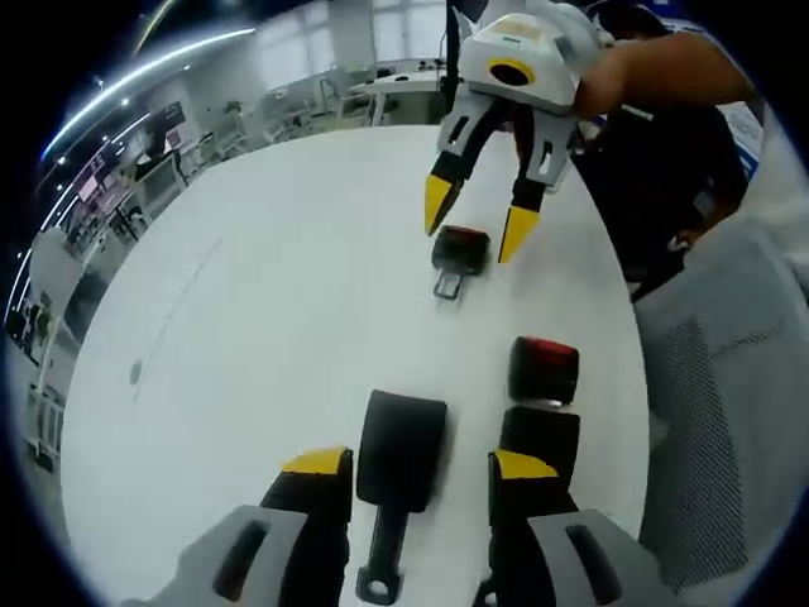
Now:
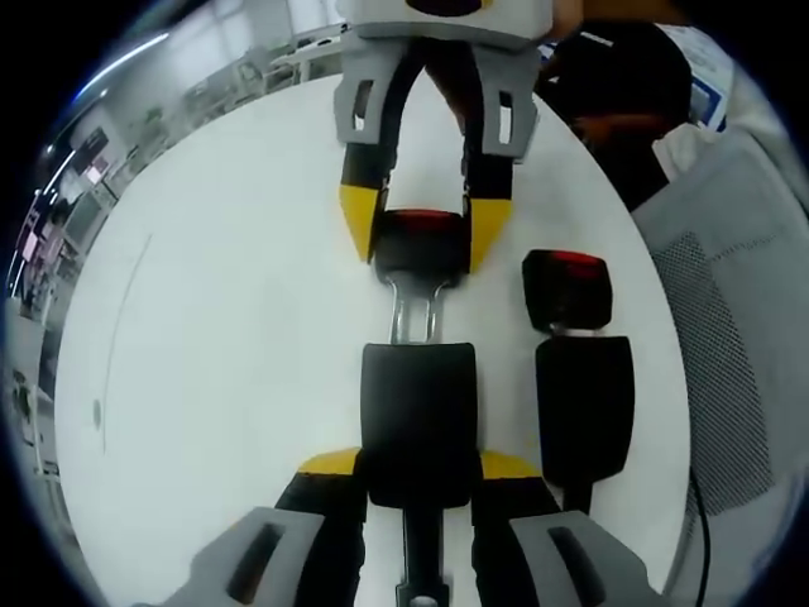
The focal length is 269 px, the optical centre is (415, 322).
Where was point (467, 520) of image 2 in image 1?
[425, 526]
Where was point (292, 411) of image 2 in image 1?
[318, 414]
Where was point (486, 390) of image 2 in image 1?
[463, 432]
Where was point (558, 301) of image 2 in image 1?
[530, 379]
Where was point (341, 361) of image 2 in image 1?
[364, 387]
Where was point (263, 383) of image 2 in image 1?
[301, 389]
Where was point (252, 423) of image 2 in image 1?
[284, 415]
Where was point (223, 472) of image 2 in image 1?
[248, 446]
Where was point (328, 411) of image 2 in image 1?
[344, 420]
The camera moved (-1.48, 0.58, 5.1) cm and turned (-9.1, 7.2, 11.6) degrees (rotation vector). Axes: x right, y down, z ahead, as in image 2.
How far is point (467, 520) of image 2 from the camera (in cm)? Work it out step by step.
Match in image 1: (425, 526)
Lens distortion: too large to triangulate
Depth by eye ≈ 11.0 cm
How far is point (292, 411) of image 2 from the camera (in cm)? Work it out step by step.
Match in image 1: (318, 414)
Lens distortion: too large to triangulate
Depth by eye ≈ 13.3 cm
